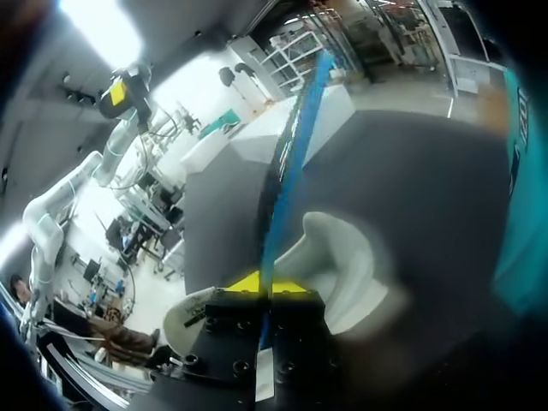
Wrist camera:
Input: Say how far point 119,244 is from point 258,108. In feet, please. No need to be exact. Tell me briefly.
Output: Best guess: 17 ft.
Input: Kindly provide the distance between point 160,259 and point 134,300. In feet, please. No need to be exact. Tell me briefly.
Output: roughly 7 ft
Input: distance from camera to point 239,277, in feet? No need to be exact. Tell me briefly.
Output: Roughly 1 ft.
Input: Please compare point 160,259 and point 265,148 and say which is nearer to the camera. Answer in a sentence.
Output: That's point 265,148.
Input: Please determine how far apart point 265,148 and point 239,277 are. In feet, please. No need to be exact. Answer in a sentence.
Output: It comes to 1 ft.
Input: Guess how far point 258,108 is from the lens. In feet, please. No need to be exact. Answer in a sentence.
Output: I'd estimate 14 ft.
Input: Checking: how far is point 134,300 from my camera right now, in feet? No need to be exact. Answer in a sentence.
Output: It's roughly 8 ft from the lens.
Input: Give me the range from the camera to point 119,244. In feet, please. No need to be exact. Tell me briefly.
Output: Approximately 12 ft.
